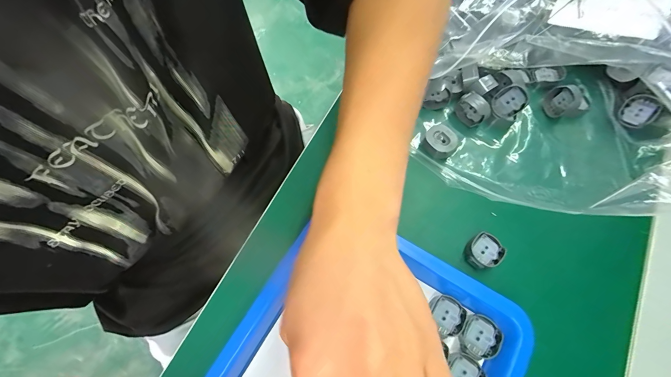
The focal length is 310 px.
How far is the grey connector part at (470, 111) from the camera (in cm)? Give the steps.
Edge pixels: (458, 119), (485, 99)
Real size ~ 3.1 cm
Apparent size = sqrt((485 - 458)**2 + (119 - 99)**2) = 34 px
Distance from the camera = focal length * real size / apparent size = 310 * 3.1 / 34 = 28.3 cm
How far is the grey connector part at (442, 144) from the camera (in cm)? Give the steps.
Edge pixels: (427, 130), (451, 154)
Real size ~ 3.1 cm
Apparent size = sqrt((451 - 427)**2 + (154 - 130)**2) = 34 px
Distance from the camera = focal length * real size / apparent size = 310 * 3.1 / 34 = 28.3 cm
